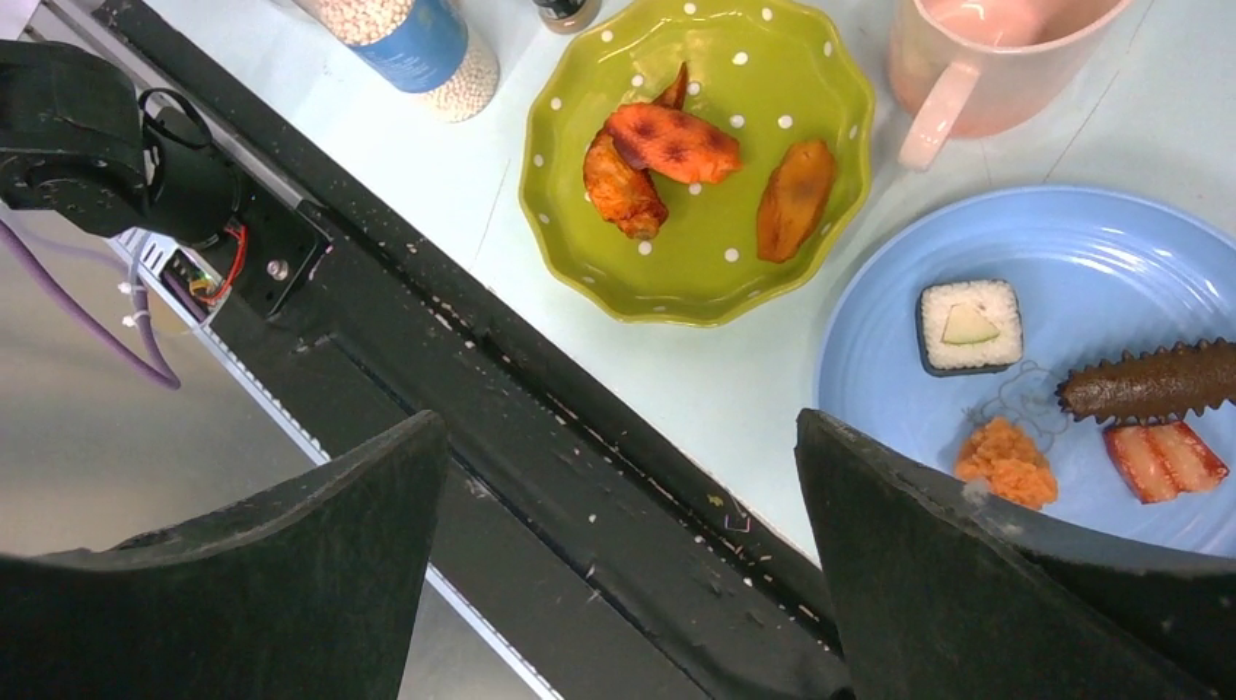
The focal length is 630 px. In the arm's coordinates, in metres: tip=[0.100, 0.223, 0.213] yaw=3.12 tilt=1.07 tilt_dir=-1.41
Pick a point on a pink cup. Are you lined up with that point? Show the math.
Pink cup: pixel (984, 54)
Going straight down, the gripper lands at: (744, 440)
Error right in the picture: about 0.111 m
Error up in the picture: about 0.145 m
Picture right, in the arm's axes = (cos(yaw), sin(yaw)) = (cos(3.12), sin(3.12)) = (-1.000, 0.022)
Picture up, in the arm's axes = (-sin(yaw), cos(yaw)) = (-0.022, -1.000)
Move = error right * picture right + error up * picture up = 0.111 * (-1.000, 0.022) + 0.145 * (-0.022, -1.000) = (-0.114, -0.143) m
Target = tip + move = (0.100, 0.223) + (-0.114, -0.143) = (-0.014, 0.080) m
Length of the move = sqrt((-0.114)^2 + (-0.143)^2) = 0.183 m
Lined up (within 0.02 m)? 0.183 >= 0.02, so no
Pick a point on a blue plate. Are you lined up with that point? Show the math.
Blue plate: pixel (1118, 269)
Going straight down, the gripper lands at: (744, 440)
Error right in the picture: about 0.174 m
Error up in the picture: about 0.076 m
Picture right, in the arm's axes = (cos(yaw), sin(yaw)) = (cos(3.12), sin(3.12)) = (-1.000, 0.022)
Picture up, in the arm's axes = (-sin(yaw), cos(yaw)) = (-0.022, -1.000)
Move = error right * picture right + error up * picture up = 0.174 * (-1.000, 0.022) + 0.076 * (-0.022, -1.000) = (-0.176, -0.072) m
Target = tip + move = (0.100, 0.223) + (-0.176, -0.072) = (-0.076, 0.151) m
Length of the move = sqrt((-0.176)^2 + (-0.072)^2) = 0.190 m
Lined up (within 0.02 m)? 0.190 >= 0.02, so no
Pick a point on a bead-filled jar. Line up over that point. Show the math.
Bead-filled jar: pixel (410, 37)
Going straight down, the gripper lands at: (744, 440)
Error right in the picture: about -0.156 m
Error up in the picture: about 0.211 m
Picture right, in the arm's axes = (cos(yaw), sin(yaw)) = (cos(3.12), sin(3.12)) = (-1.000, 0.022)
Picture up, in the arm's axes = (-sin(yaw), cos(yaw)) = (-0.022, -1.000)
Move = error right * picture right + error up * picture up = -0.156 * (-1.000, 0.022) + 0.211 * (-0.022, -1.000) = (0.151, -0.214) m
Target = tip + move = (0.100, 0.223) + (0.151, -0.214) = (0.251, 0.009) m
Length of the move = sqrt(0.151^2 + (-0.214)^2) = 0.262 m
Already lined up (within 0.02 m)? 0.262 >= 0.02, so no
